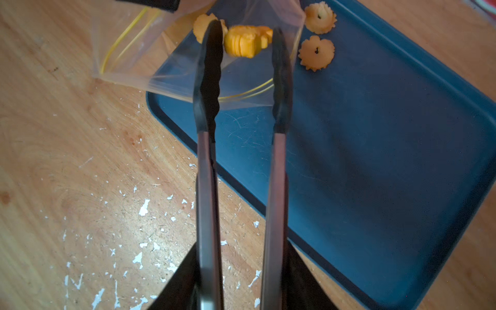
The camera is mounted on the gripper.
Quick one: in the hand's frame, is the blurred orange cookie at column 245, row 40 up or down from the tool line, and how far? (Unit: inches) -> 3.9 inches up
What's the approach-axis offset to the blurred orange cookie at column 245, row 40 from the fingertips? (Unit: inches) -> 3.0 inches
